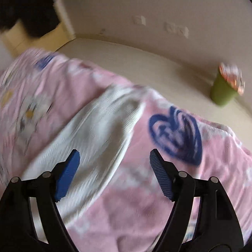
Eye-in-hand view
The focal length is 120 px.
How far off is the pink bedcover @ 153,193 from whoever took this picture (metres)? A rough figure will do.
It's about 0.17 m away.
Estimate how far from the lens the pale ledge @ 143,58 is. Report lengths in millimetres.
I'd say 1013 mm.
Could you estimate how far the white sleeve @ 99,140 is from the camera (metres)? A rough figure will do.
The white sleeve @ 99,140 sits about 0.21 m away.
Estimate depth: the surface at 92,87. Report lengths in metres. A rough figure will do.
That's 0.26 m.
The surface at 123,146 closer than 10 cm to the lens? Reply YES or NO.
NO
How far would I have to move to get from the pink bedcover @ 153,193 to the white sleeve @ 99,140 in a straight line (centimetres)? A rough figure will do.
I'd say 13 cm.
